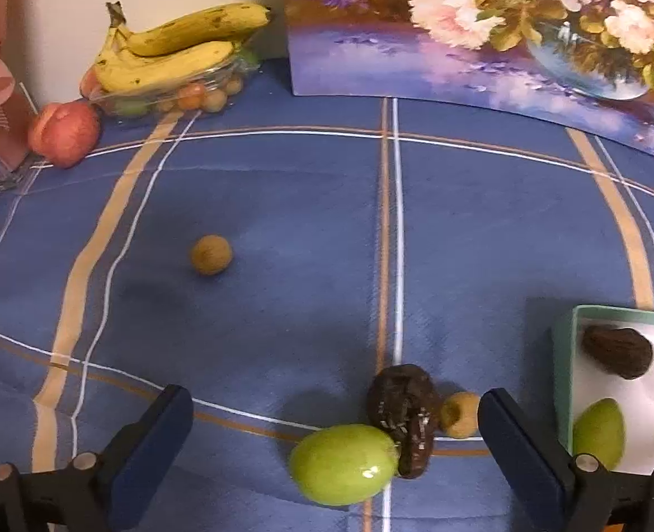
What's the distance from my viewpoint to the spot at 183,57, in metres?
The spot at 183,57 sits about 0.271 m away.
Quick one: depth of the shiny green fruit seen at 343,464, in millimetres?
Approximately 125 mm.
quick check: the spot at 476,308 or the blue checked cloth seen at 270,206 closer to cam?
Closer: the spot at 476,308
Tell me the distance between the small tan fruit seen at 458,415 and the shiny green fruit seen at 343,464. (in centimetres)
Looks like 6.3 cm.
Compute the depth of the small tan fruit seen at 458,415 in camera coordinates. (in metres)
Close to 0.148 m.
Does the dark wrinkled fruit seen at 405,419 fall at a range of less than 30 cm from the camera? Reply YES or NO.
YES
